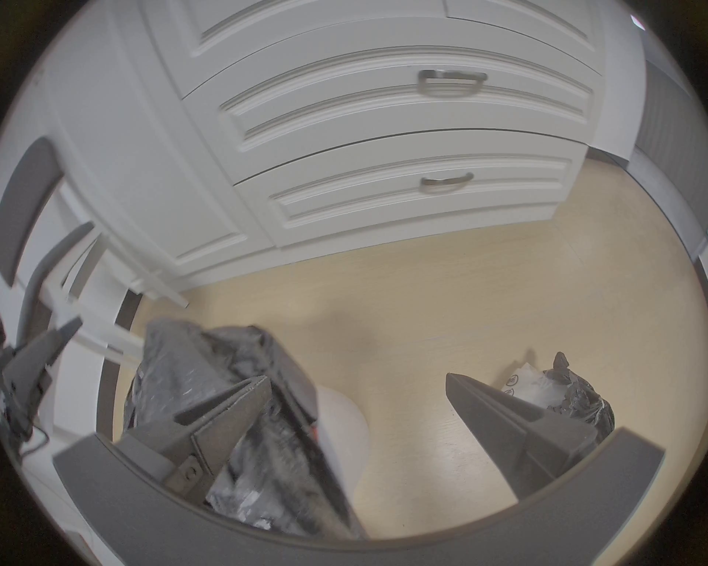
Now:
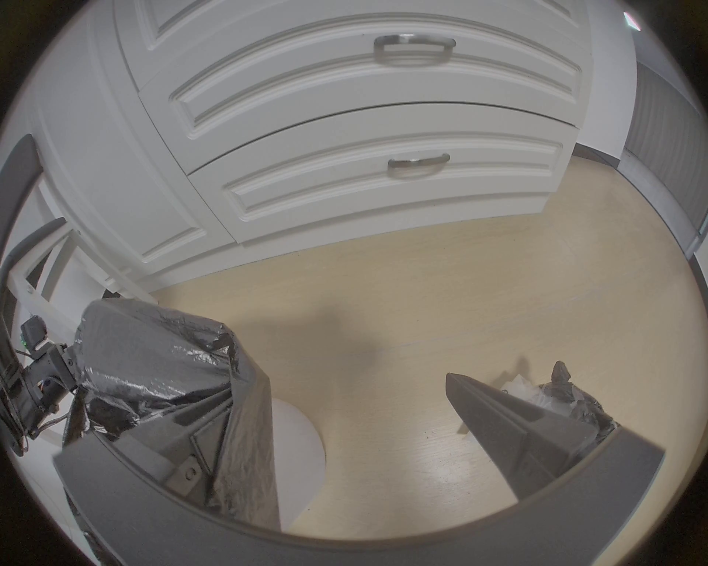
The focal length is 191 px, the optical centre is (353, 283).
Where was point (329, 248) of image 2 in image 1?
[362, 252]
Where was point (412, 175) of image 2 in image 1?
[440, 190]
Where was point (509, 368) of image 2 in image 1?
[519, 357]
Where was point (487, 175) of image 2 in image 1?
[504, 190]
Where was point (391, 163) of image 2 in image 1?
[422, 180]
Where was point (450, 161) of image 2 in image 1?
[473, 179]
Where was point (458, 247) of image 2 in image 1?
[476, 252]
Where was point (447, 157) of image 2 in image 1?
[471, 176]
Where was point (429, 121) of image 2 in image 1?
[457, 145]
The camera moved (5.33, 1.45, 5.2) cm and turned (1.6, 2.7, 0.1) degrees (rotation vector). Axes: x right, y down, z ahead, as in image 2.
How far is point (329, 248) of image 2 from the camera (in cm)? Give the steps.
Same point in image 1: (362, 252)
Lens distortion: small
Corrected for the turn = (362, 252) rotated by (-1.6, -2.7, -0.1) degrees = (353, 257)
Parallax in x = 353 − 329 = 24 px
Pixels from centre = 353 − 353 = 0 px
Depth = (focal length × move right − pixels from centre × move ahead) ÷ parallax = (191 × 5.33 − 0 × 5.2) ÷ 24 = (1018.03 − 0) ÷ 24 = 1018.03 ÷ 24 = 42.4 cm
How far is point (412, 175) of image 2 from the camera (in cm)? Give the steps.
Same point in image 1: (440, 190)
Lens distortion: too large to triangulate
Depth ≈ 30.3 cm
